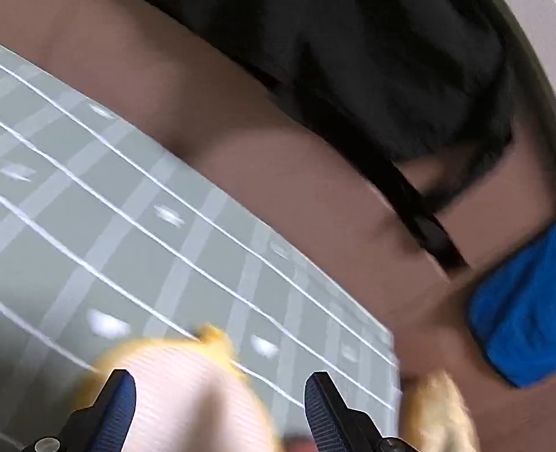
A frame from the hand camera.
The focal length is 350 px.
What is the depth value of pixel (438, 281)?
35.2 centimeters.
From the camera, how far is pixel (81, 266)?
17.5 centimeters.
How far into the scene is pixel (489, 393), counting from the camera?
48.8 centimeters.
I need to know if pixel (137, 295) is closer than 11 centimeters to the camera.
No.
